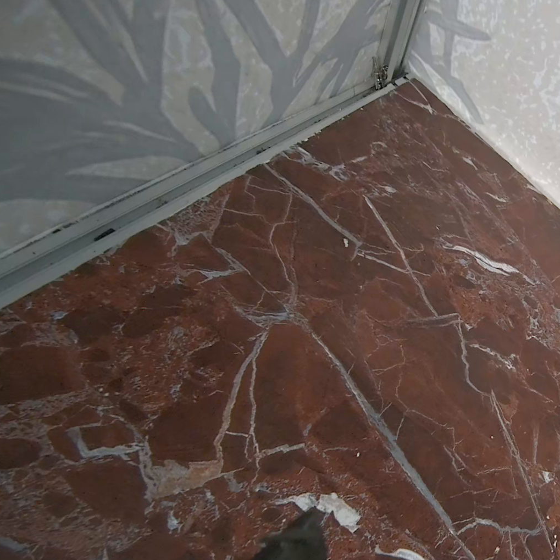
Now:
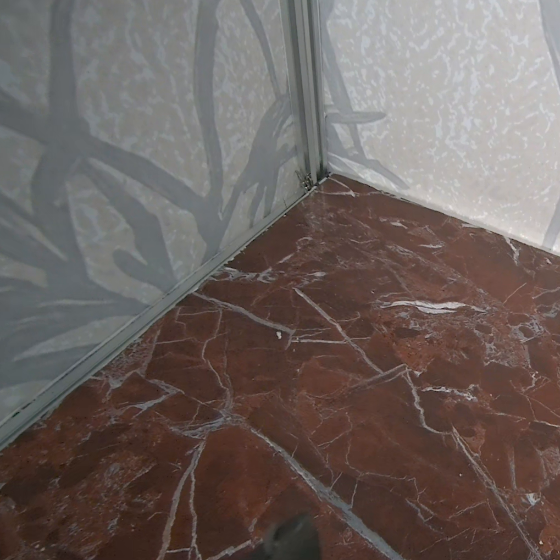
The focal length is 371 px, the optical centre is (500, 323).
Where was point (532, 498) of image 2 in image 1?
[547, 476]
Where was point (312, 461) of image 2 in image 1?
[366, 384]
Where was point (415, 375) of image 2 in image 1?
[466, 328]
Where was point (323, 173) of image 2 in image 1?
[400, 72]
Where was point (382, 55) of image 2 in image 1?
out of view
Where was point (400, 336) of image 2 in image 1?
[457, 283]
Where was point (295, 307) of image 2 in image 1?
[364, 218]
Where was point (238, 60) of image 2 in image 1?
out of view
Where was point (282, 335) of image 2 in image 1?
[348, 244]
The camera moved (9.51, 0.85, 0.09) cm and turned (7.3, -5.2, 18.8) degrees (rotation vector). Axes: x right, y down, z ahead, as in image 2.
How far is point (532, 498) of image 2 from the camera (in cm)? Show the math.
In image 1: (547, 476)
Lens distortion: small, but non-square pixels can throw off triangulation
Estimated depth ~ 32.4 cm
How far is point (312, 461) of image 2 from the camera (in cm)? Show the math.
In image 1: (366, 384)
Lens distortion: small, but non-square pixels can throw off triangulation
Estimated depth ~ 29.6 cm
